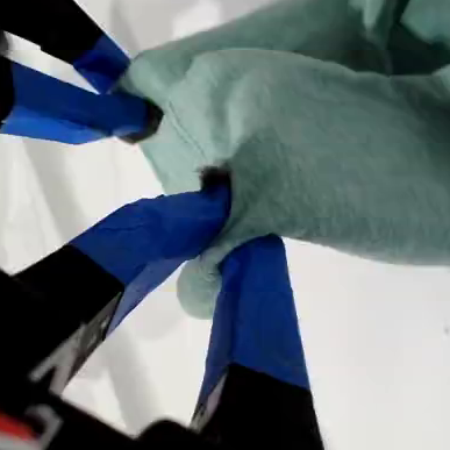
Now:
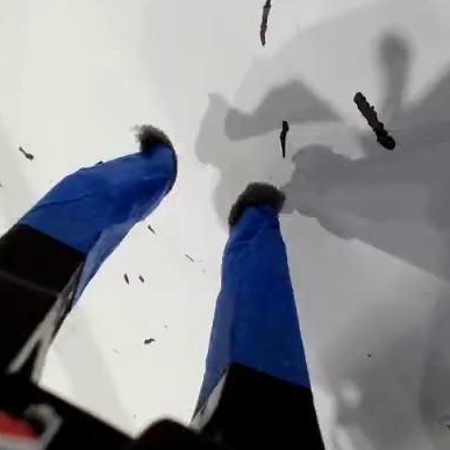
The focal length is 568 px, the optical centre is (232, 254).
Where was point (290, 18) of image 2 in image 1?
out of view
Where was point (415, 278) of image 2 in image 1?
out of view
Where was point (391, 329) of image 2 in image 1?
out of view
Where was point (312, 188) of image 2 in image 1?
out of view
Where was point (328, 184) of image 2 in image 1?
out of view
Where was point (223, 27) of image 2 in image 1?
out of view
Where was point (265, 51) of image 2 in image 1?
out of view
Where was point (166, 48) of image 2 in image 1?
out of view
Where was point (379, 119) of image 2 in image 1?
out of view
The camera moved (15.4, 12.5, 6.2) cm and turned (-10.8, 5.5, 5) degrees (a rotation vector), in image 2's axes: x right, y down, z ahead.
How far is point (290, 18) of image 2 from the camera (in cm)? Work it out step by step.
Match in image 1: out of view, so can't triangulate
Depth ~ 15.8 cm
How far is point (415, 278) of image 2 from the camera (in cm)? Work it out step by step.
Match in image 1: out of view, so can't triangulate
Depth ~ 15.8 cm
